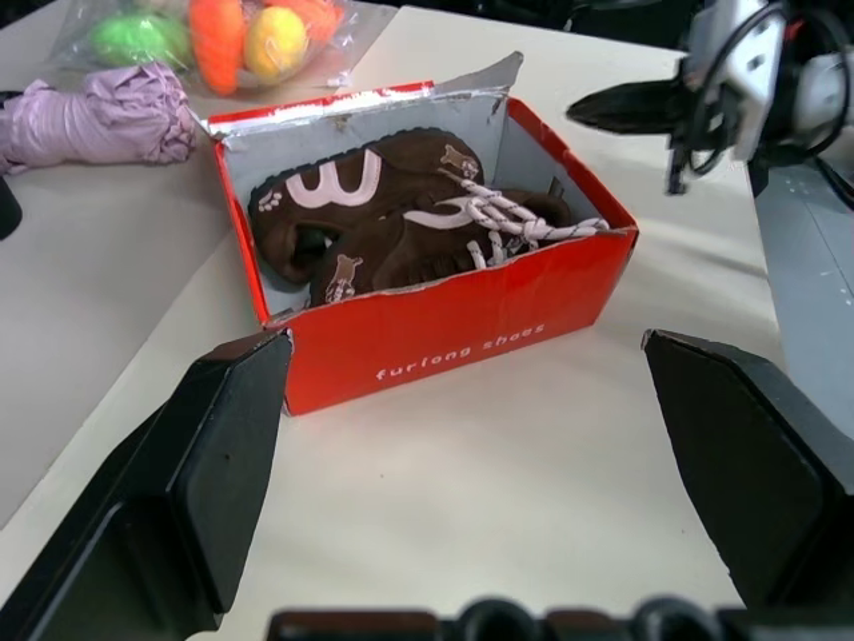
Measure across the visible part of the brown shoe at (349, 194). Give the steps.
Actual span ≈ 13.0 cm
Endpoints: (258, 247), (454, 136)
Span in pixels = √((454 - 258)² + (247 - 136)²) = 225 px
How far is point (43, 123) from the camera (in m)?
0.34
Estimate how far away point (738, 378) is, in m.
0.07
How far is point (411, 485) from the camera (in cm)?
25.1
